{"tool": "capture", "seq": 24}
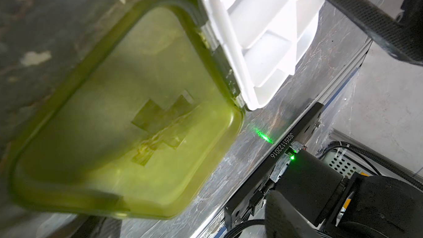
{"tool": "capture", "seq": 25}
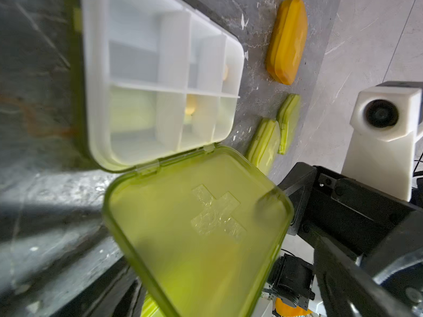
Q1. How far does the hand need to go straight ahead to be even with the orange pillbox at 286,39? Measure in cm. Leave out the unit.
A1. 15.1

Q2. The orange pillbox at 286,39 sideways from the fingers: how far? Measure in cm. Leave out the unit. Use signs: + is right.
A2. 5.6

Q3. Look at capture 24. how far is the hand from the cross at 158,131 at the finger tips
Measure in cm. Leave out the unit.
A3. 3.6

